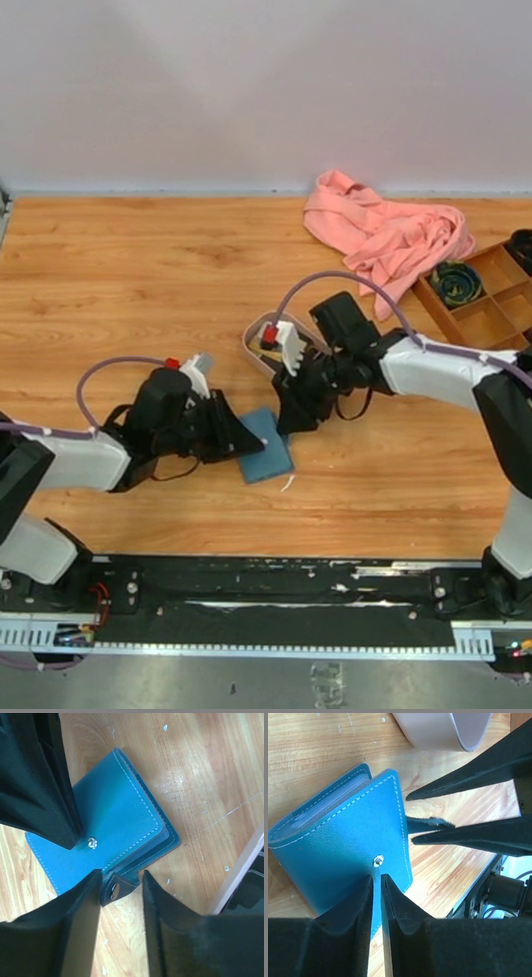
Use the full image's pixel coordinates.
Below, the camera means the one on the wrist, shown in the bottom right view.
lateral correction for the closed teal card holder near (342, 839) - Left.
